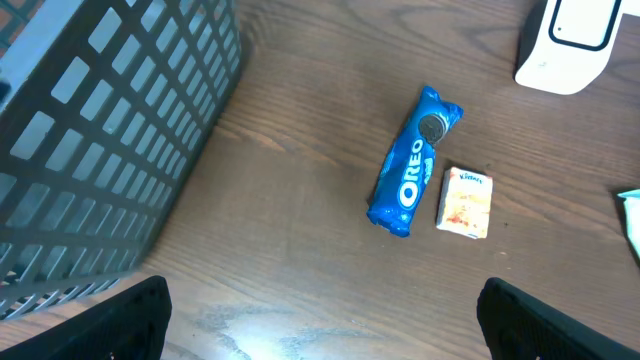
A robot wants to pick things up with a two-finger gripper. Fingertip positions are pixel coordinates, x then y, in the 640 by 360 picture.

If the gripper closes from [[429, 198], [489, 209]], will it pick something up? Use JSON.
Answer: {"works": true}

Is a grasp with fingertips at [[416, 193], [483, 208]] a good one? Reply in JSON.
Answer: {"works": false, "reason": "blocked"}

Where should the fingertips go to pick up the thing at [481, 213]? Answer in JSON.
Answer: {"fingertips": [[424, 203], [491, 224]]}

